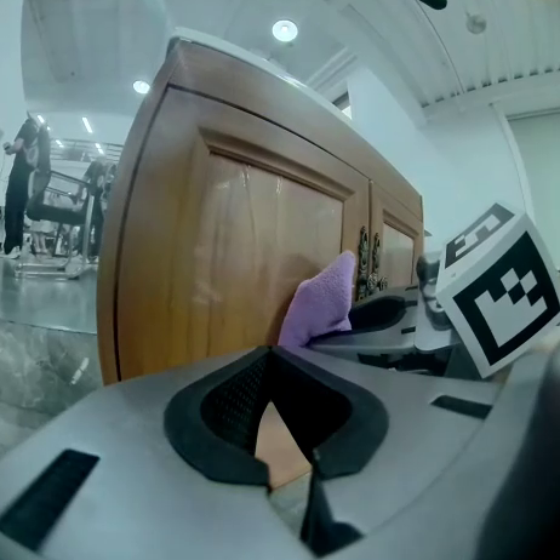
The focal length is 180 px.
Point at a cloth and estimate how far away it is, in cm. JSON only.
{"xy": [320, 300], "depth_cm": 15.1}
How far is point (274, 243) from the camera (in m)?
0.171
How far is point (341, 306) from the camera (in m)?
0.146
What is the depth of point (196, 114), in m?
0.125
